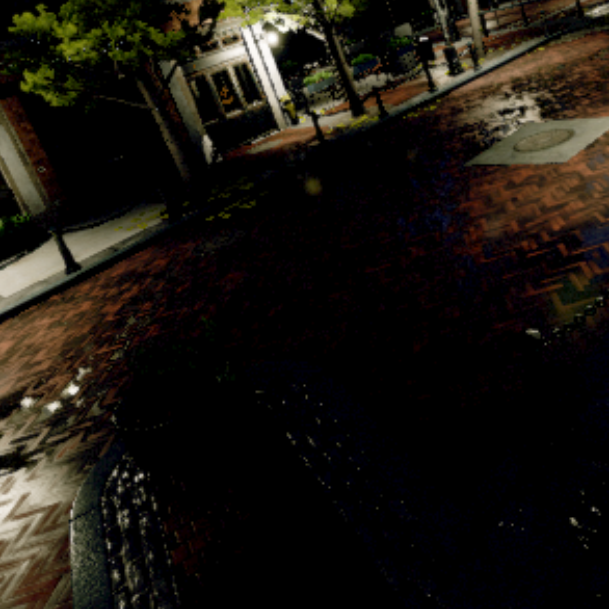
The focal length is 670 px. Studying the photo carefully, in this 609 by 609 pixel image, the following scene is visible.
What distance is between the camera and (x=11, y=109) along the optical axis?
53.1ft

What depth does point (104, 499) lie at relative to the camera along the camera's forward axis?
597 centimetres

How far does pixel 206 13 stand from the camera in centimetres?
1267

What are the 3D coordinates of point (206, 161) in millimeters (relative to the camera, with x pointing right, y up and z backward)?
(-2463, 3899, -18072)

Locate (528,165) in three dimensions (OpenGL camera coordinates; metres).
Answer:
(3.43, 2.14, -9.59)

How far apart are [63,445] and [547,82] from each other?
12249mm

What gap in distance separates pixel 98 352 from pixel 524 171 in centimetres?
627

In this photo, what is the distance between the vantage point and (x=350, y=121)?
56.8ft

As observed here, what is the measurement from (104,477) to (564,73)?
43.1 feet

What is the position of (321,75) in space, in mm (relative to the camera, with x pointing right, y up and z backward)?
(516, 7135, -20084)

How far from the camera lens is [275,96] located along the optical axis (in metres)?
19.7

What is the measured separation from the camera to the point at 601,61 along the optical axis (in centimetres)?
1424

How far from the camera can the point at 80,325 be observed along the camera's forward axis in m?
10.6

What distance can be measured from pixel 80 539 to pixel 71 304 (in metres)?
6.65

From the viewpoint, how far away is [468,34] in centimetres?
2884

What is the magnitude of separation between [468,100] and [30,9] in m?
10.4

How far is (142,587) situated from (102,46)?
1021 cm

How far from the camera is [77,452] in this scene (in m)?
7.18
